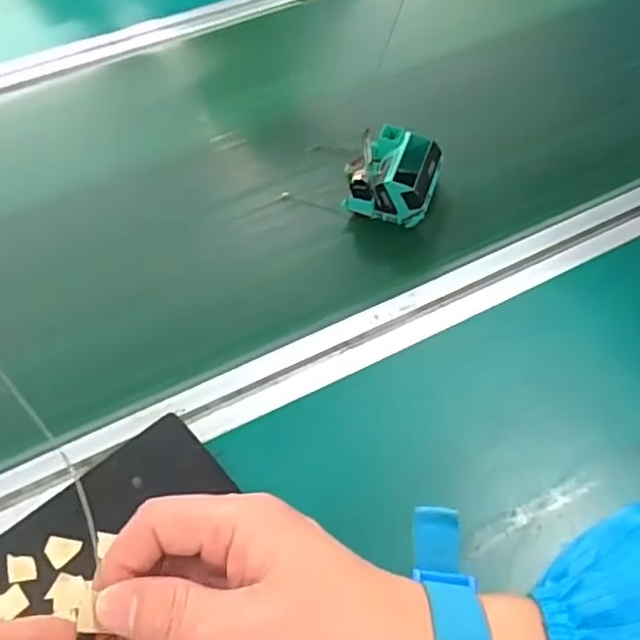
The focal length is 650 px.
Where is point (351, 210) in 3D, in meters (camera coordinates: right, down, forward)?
(0.024, -0.084, 0.495)

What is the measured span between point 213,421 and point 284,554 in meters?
0.169

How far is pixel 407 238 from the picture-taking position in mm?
487

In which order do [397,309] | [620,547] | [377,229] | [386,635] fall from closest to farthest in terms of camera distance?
[386,635] → [620,547] → [397,309] → [377,229]

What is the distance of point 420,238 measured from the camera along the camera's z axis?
1.584 feet

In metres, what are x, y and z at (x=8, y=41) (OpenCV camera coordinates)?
(-0.346, -0.310, 0.720)

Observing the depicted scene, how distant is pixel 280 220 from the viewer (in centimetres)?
51.0

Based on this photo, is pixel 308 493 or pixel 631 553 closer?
pixel 631 553

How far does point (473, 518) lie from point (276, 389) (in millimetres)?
146

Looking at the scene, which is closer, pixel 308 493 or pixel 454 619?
pixel 454 619

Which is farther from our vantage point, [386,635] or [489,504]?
[489,504]

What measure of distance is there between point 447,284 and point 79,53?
46.4cm

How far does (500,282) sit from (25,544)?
1.109 feet

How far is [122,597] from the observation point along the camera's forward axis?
0.233m

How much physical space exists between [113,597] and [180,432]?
0.151 metres

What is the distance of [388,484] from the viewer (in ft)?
1.355

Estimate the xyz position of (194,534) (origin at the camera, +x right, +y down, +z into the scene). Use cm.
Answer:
(-4.7, 8.0, 24.1)

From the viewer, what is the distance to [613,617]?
22.6cm

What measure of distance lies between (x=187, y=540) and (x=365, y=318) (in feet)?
0.744

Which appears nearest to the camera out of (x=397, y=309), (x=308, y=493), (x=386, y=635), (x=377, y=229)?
(x=386, y=635)

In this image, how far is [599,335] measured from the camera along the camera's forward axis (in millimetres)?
433

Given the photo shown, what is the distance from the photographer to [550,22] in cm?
73.6

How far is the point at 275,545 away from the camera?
0.231 metres
